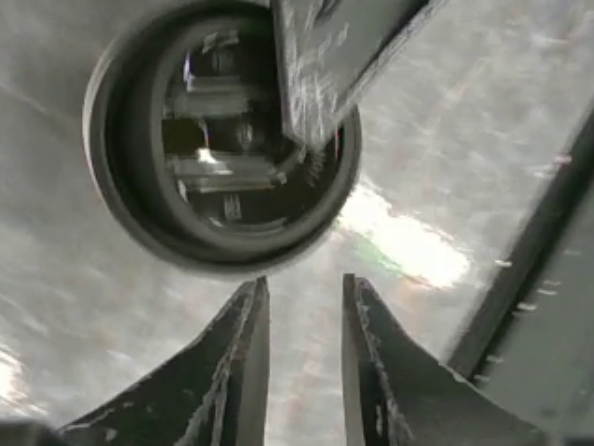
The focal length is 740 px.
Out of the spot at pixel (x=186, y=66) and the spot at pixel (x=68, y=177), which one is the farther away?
the spot at pixel (x=68, y=177)
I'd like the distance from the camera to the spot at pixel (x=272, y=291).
~13.5 in
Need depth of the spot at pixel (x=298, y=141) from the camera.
~8.7 in
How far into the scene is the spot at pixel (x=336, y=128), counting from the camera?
~8.8 in
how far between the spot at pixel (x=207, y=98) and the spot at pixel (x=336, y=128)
~1.6 in
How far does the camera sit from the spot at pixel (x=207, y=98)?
~8.6 in
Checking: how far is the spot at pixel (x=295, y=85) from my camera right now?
~8.4 in
